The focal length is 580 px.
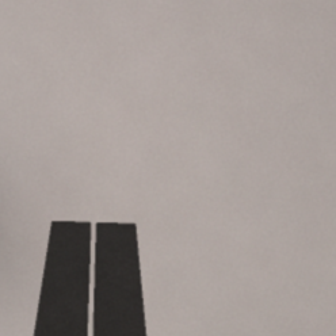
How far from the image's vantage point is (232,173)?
0.844 feet

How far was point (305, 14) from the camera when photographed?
9.01 inches

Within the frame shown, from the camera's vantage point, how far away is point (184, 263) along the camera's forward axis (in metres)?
0.278

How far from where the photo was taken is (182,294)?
11.18 inches

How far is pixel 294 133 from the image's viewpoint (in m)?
0.245
